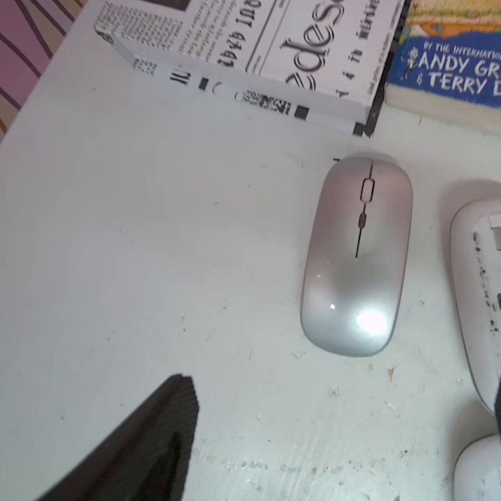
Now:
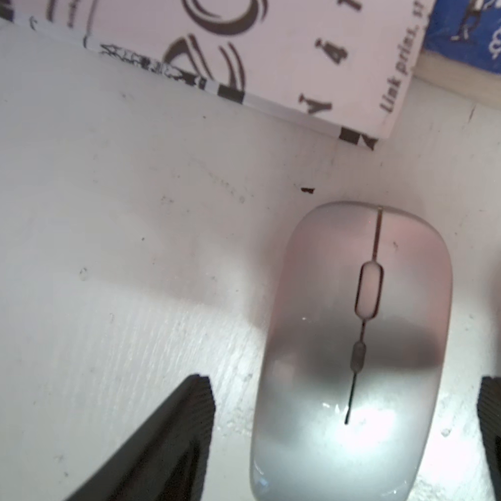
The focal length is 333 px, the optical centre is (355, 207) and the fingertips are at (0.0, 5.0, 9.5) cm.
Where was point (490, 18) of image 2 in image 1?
[416, 70]
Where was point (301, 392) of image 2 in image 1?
[332, 240]
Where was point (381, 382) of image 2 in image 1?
[375, 235]
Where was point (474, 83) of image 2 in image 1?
[413, 98]
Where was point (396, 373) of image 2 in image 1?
[383, 231]
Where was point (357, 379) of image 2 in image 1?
[361, 232]
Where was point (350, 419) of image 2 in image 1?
[358, 254]
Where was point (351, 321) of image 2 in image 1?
[358, 204]
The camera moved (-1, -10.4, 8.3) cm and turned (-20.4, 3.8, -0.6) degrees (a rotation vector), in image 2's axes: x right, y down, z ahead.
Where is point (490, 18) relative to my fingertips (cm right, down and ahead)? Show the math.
Match in image 1: (416, 70)
Lens distortion: small, but non-square pixels can throw off triangulation
Estimated depth ≈ 9.1 cm
Right of the camera ≈ 3.7 cm
Down from the camera ≈ -4.9 cm
Offset = (right, down, depth) - fingertips = (3.7, -4.9, 9.1) - (0.0, 5.0, 9.5) = (3.7, -9.9, -0.4) cm
Between the fingers? no
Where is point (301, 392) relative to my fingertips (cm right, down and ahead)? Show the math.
Match in image 1: (332, 240)
Lens distortion: small
Corrected for the turn = (332, 240) rotated by (20.4, -3.8, 0.6) degrees = (309, 119)
Shift in y = 119 - 392 = -273 px
Pixels from centre = 119 - 207 = -88 px
Depth = (focal length * move down - pixels from centre * move ahead) / shift = (333 * (-10.4) - (-88) * 8.3) / (-273) = (-3463.2 - (-730.4)) / (-273) = -2732.8 / (-273) = 10.0 cm
Right of the camera ≈ -1.6 cm
Down from the camera ≈ 5.2 cm
Offset = (right, down, depth) - fingertips = (-1.6, 5.2, 10.0) - (0.0, 5.0, 9.5) = (-1.6, 0.2, 0.5) cm
Between the fingers? yes
